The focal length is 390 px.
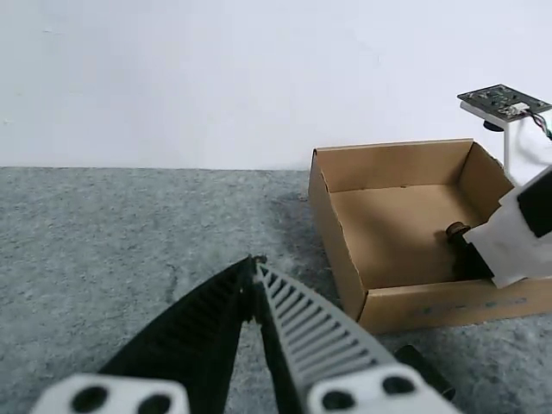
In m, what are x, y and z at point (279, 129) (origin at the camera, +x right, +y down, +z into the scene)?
(0.004, -0.089, 0.445)

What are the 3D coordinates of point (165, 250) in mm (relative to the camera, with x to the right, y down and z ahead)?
(-96, 37, 334)

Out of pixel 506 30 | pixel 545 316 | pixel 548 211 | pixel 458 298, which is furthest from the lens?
pixel 506 30

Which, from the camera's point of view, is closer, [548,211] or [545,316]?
[548,211]

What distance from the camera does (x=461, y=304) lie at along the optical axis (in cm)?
25.1

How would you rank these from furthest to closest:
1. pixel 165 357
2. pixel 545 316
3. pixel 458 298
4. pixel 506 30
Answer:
1. pixel 506 30
2. pixel 545 316
3. pixel 458 298
4. pixel 165 357

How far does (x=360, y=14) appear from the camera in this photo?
38.5 centimetres

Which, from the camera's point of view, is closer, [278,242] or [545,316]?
[545,316]

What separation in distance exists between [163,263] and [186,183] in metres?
0.137

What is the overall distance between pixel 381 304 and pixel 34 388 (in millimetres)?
211

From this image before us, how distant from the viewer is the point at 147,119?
0.441 m

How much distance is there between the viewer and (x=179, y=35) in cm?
39.7

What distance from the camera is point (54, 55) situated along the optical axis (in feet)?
1.336

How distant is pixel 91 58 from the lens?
40.9 cm

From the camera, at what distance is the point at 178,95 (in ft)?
1.400

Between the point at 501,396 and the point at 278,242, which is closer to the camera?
the point at 501,396

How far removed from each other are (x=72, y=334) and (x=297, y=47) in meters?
0.326

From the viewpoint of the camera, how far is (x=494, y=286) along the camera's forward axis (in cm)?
24.6

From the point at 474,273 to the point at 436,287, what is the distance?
2.61 inches

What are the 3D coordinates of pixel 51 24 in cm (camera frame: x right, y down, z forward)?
(-22.8, -18.5, 39.2)

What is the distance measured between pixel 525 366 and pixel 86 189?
42.0 cm

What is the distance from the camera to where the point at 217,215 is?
0.382m

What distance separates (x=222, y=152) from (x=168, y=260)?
17.7 cm
